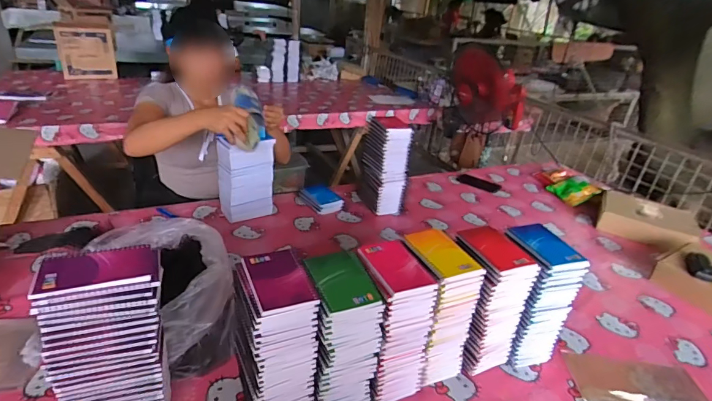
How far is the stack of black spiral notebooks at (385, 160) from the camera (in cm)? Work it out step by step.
Edges: (390, 117), (377, 215)
Real size ≈ 31.7 cm
Size in pixels = √((390 - 377)² + (215 - 117)²) = 99 px
Focal length ≈ 410 px
Distance = focal length · real size / size in pixels = 410 · 31.7 / 99 = 131.3 cm
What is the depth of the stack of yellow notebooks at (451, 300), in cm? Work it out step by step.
Edges: (435, 228), (454, 377)
Real size ≈ 27.9 cm
Size in pixels = √((454 - 435)² + (377 - 228)²) = 150 px
Distance = focal length · real size / size in pixels = 410 · 27.9 / 150 = 76.3 cm
